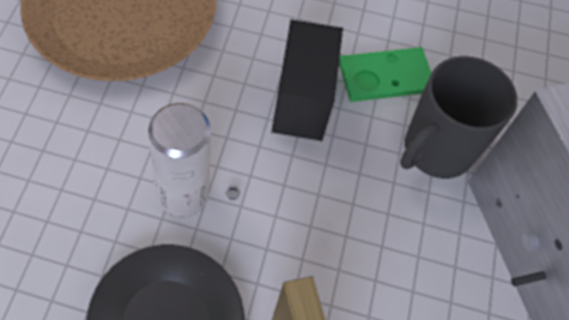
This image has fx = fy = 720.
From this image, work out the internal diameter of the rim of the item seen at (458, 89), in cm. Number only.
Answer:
7.5
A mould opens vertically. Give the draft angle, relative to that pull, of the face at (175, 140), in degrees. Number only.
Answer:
90
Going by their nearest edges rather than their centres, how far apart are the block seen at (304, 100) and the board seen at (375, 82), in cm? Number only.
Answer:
1.0
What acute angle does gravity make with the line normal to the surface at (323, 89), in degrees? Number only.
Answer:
0
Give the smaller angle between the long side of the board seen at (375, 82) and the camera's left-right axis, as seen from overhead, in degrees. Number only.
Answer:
11
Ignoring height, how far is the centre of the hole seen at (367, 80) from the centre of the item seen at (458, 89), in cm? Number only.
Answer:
10.3
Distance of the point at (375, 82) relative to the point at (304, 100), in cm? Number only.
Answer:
13.3
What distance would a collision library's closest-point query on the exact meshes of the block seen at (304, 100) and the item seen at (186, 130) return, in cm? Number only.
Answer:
8.9
